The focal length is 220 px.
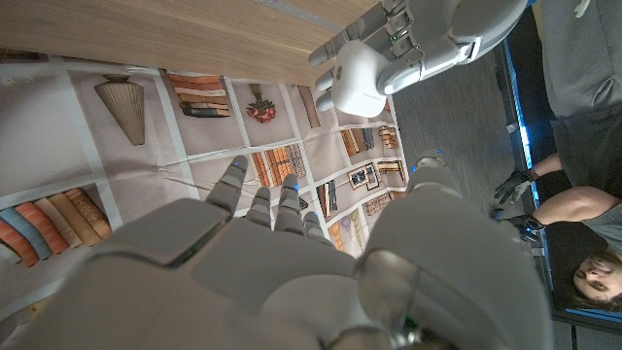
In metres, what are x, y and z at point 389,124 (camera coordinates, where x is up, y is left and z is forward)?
(0.256, -0.356, 1.035)

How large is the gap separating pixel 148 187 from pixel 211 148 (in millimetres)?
156

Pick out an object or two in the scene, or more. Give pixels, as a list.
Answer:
- person [583,200]

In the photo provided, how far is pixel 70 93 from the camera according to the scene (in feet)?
1.31

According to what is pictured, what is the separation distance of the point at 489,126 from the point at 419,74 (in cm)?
182.2

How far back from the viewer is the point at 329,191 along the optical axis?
783 millimetres

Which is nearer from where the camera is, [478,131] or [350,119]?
[350,119]

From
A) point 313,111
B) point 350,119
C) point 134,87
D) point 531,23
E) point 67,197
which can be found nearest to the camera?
point 67,197

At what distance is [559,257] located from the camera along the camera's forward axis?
5.057ft

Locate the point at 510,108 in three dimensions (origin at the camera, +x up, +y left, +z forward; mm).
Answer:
(464, -1325, 1462)

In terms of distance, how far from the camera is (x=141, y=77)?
18.55 inches

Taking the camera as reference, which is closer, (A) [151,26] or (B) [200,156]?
(A) [151,26]

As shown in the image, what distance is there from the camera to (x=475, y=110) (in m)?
1.54

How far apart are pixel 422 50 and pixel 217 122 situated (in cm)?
53.2

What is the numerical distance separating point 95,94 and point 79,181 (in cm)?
15.8

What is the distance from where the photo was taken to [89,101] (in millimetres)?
418

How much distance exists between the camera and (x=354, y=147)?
90.5cm

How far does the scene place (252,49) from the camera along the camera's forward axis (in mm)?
513
